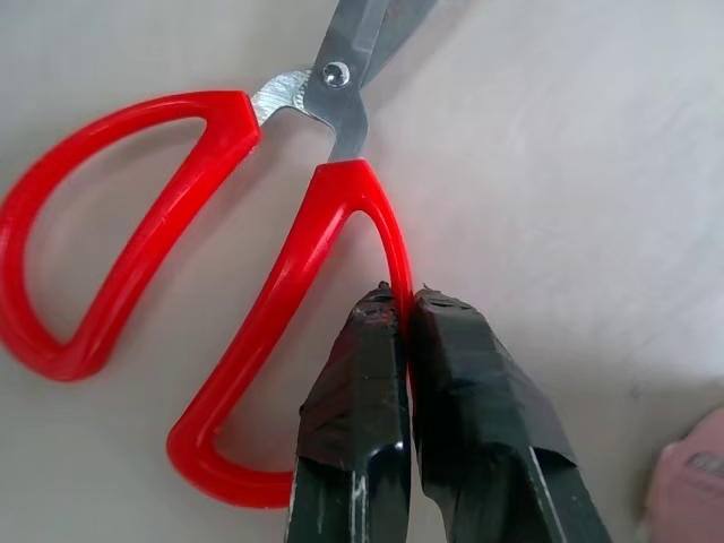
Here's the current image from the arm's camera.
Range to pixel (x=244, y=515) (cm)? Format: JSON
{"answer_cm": 9.4}
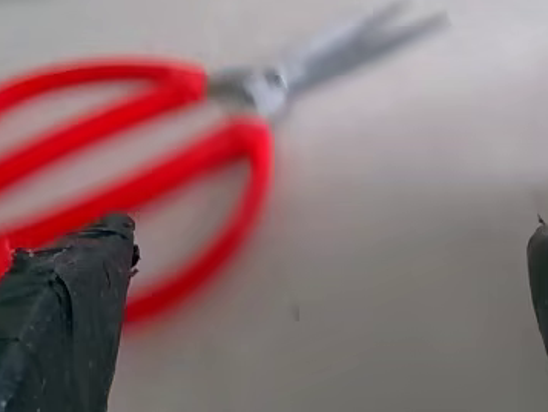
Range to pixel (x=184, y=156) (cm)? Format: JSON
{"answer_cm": 14.7}
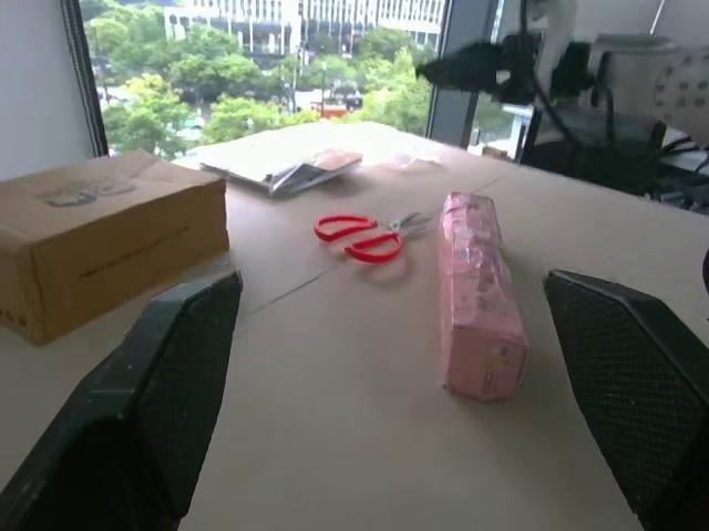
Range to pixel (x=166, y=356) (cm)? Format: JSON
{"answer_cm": 6.3}
